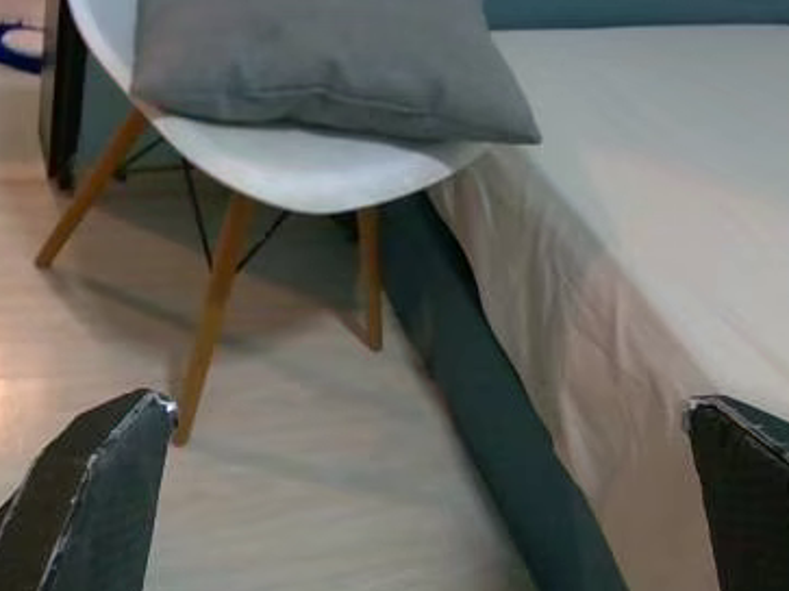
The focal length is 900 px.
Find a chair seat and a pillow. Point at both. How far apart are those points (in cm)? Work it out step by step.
Chair seat: at (294, 168), depth ≈ 84.1 cm
Pillow: at (246, 42), depth ≈ 83.1 cm
Difference in the image plane ≈ 12.3 cm
Depth difference = 84.1 − 83.1 = 1.0 cm
Straight-line distance = √(difference in the image plane² + depth difference²) = √(12.3² + 1.0²) = 12.3 cm
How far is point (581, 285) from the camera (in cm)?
94.8
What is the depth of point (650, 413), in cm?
85.8
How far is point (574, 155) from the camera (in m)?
1.034
